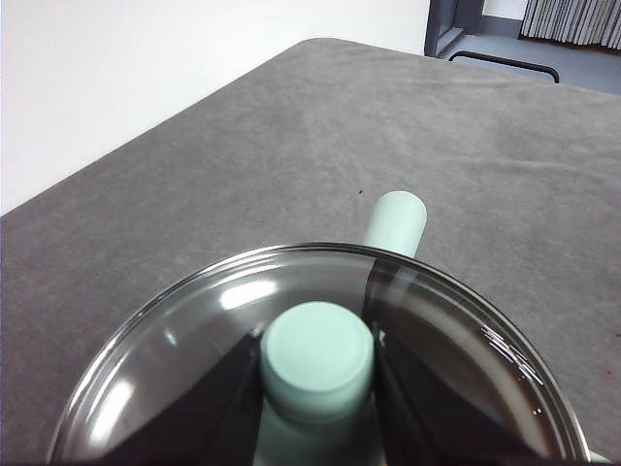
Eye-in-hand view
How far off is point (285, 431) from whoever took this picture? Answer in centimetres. About 11.1 centimetres
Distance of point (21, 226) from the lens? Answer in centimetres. About 42.6 centimetres
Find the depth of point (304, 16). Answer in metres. About 0.759 metres
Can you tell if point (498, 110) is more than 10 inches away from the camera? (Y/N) Y
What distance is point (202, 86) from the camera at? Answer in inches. About 24.2 inches
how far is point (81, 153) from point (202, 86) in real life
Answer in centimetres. About 19.5 centimetres
